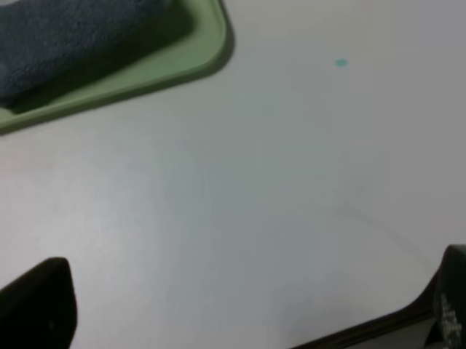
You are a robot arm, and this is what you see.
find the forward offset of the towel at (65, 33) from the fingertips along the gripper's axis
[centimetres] Roughly 23.4 cm
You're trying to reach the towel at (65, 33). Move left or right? Left
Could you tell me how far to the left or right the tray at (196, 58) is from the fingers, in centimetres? Left: 3.5 cm
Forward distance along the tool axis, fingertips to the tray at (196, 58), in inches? Roughly 10.4 in
